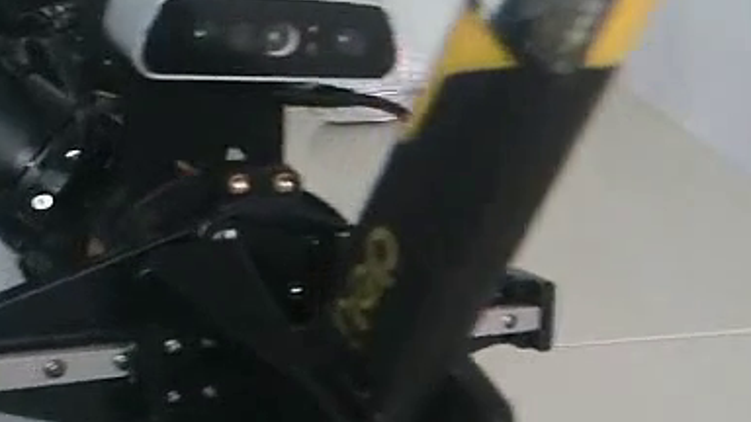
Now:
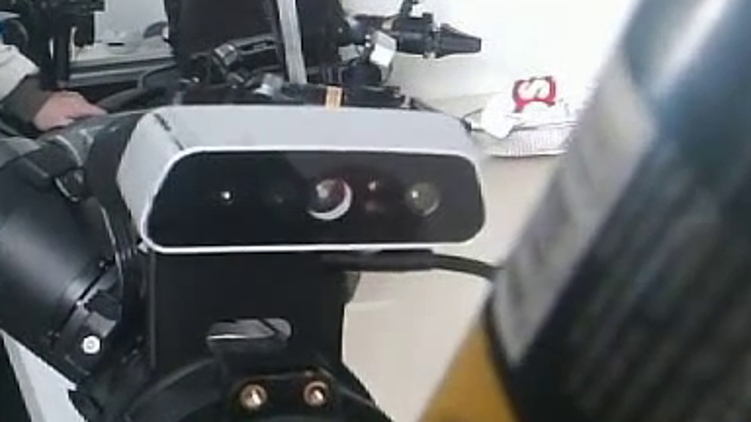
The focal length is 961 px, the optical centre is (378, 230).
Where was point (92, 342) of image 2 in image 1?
[44, 199]
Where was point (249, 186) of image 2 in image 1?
[218, 26]
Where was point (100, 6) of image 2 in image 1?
out of view
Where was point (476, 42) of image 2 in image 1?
hidden
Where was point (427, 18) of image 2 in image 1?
out of view
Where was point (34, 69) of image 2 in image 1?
out of view
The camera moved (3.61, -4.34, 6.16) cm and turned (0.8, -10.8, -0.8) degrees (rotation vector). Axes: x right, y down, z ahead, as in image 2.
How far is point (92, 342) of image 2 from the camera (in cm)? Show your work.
Match in image 1: (44, 199)
Lens distortion: small
Corrected for the turn = (44, 199) rotated by (-0.8, 10.8, 0.8) degrees = (237, 210)
Disparity in x = 237 - 92 = 145 px
Pixels from centre = 237 - 378 = -141 px
Depth = (focal length · move right - pixels from centre · move ahead) / disparity = (961 · 3.61 - (-141) · 6.16) / 145 = (3469.21 - (-868.56)) / 145 = 4337.77 / 145 = 29.9 cm
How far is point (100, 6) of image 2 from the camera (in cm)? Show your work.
Match in image 1: out of view, so can't triangulate
Depth ≈ 168.8 cm
